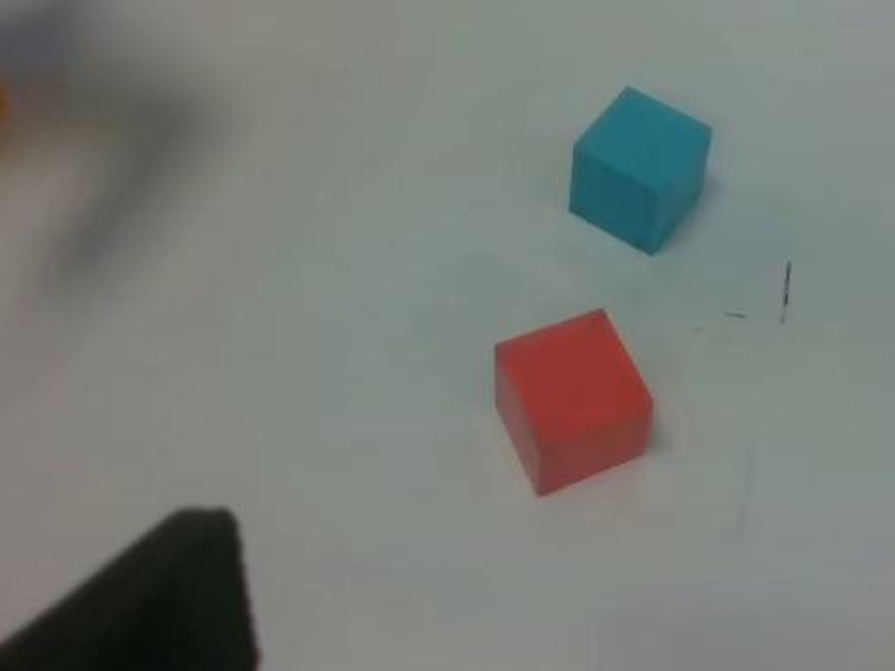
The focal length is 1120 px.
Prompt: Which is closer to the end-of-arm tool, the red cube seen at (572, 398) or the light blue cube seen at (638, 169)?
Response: the red cube

